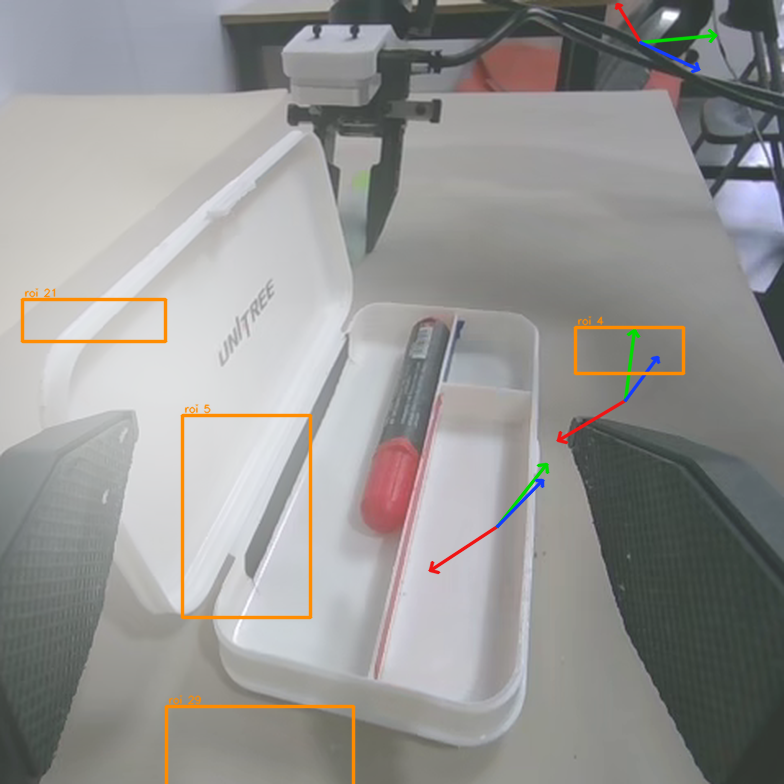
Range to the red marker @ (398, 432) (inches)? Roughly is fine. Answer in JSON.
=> {"result_in": 9}
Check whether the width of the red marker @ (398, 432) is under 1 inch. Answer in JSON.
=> {"result": true}
